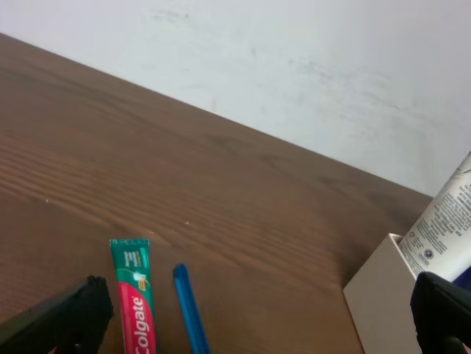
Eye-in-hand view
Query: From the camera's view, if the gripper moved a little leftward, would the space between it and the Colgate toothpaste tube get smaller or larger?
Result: smaller
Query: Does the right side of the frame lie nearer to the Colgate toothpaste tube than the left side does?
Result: no
